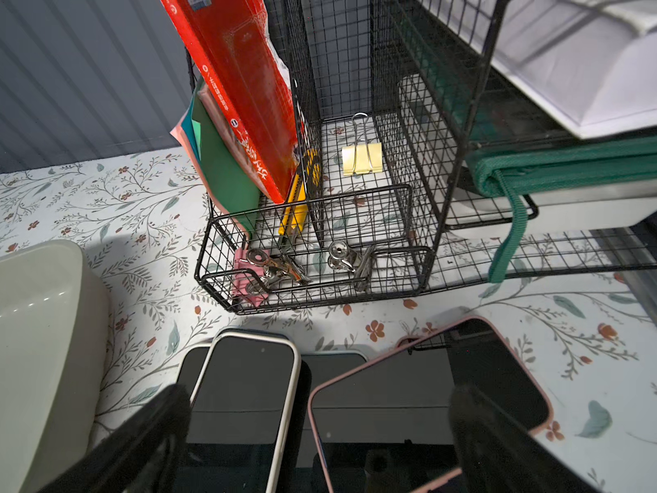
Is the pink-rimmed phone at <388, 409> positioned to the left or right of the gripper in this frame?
right
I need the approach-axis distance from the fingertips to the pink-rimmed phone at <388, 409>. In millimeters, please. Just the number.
70
